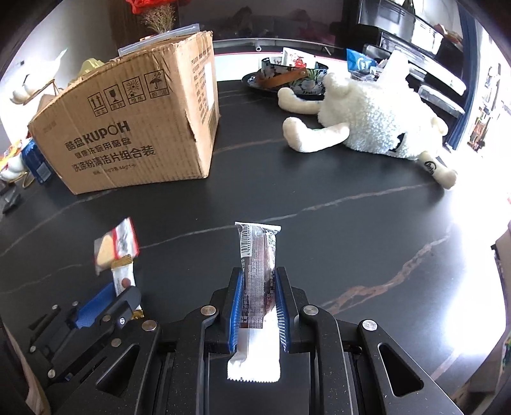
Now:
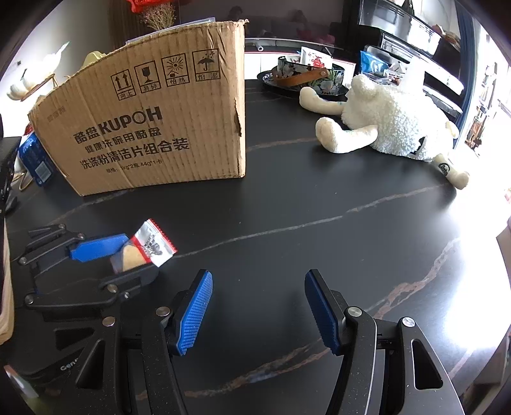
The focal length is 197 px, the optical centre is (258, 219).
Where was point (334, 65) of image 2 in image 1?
[318, 64]
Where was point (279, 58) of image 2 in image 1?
[263, 60]
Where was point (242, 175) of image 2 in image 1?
[205, 175]
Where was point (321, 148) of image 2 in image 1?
[289, 147]
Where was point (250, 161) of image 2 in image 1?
[216, 161]
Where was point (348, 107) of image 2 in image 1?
[323, 105]
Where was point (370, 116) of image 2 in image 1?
[342, 114]
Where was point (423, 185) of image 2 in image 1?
[404, 184]
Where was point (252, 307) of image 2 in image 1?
[196, 294]
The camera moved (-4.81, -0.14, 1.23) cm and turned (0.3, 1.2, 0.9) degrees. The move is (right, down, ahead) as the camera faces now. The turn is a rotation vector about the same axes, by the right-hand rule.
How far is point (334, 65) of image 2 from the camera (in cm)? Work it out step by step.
Match in image 1: (318, 64)
Lens distortion: too large to triangulate
Depth by eye ≈ 32.1 cm
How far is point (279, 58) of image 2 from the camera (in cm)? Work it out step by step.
Match in image 1: (263, 60)
Lens distortion: too large to triangulate
Depth by eye ≈ 32.3 cm
